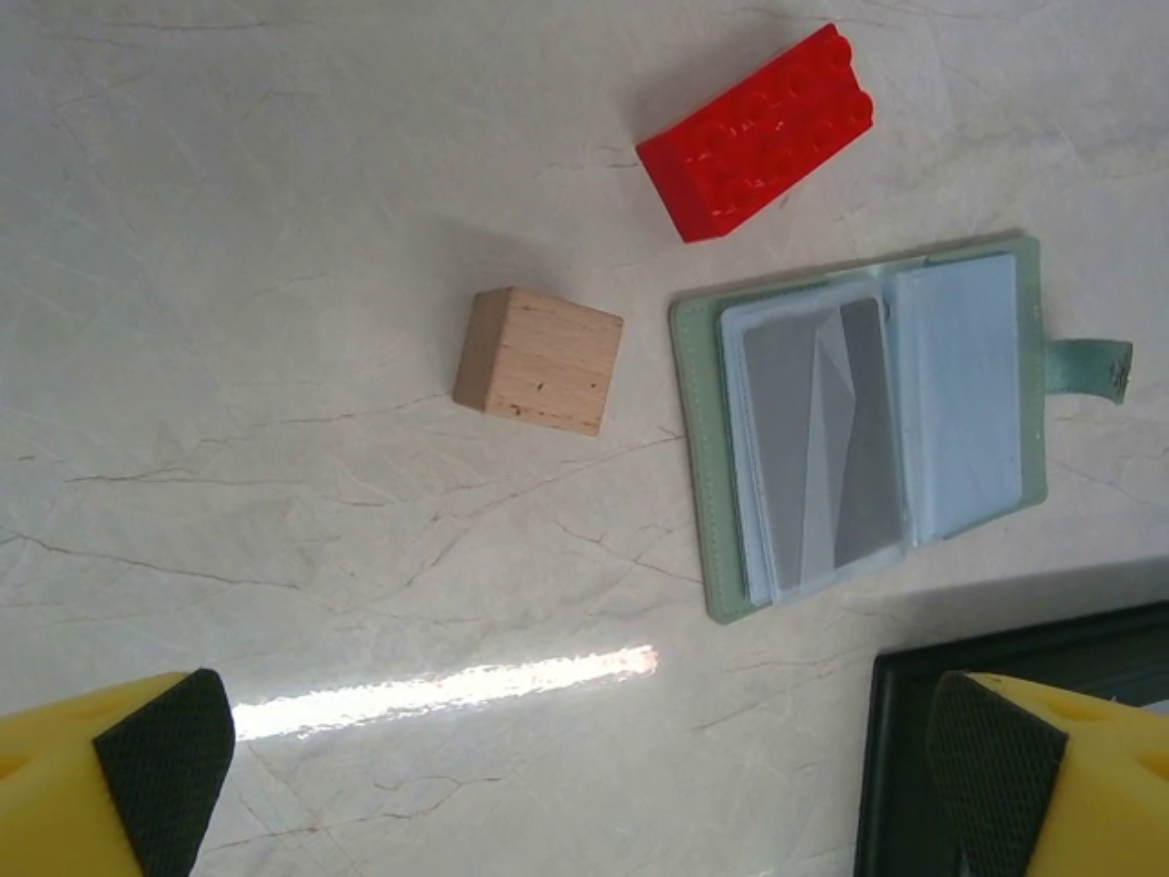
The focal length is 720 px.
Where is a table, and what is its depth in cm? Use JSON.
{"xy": [276, 183], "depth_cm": 16.6}
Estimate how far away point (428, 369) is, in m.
0.186
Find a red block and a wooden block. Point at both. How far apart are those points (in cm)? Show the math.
Red block: at (758, 132), depth ≈ 19.4 cm
Wooden block: at (536, 359), depth ≈ 16.6 cm
Offset across the image ≈ 8.8 cm
Depth offset = 19.4 - 16.6 = 2.8 cm
Straight-line distance = √(offset across the image² + depth offset²) = √(8.8² + 2.8²) = 9.2 cm
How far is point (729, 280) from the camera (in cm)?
22.0
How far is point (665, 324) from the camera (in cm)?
21.3
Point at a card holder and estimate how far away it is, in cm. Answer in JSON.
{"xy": [868, 430], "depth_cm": 23.9}
